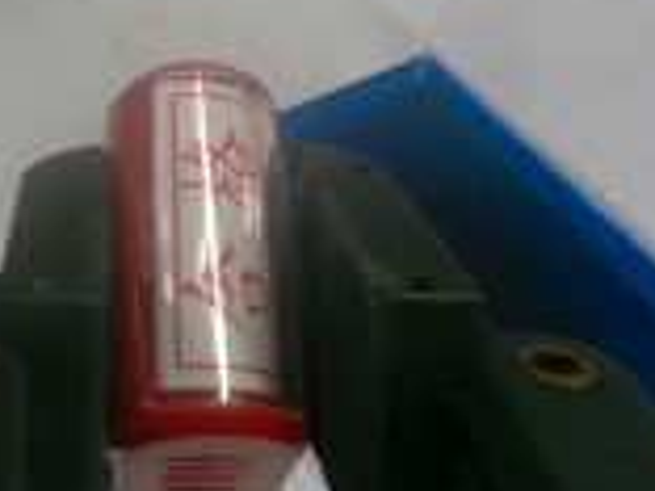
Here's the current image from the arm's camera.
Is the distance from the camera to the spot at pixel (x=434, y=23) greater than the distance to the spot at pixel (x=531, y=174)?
Yes.
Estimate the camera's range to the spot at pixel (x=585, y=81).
305 millimetres.
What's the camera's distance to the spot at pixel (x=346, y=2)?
321 millimetres.
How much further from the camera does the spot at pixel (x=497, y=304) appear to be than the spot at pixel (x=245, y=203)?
140 millimetres.
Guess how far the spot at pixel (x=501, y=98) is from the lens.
301 millimetres.
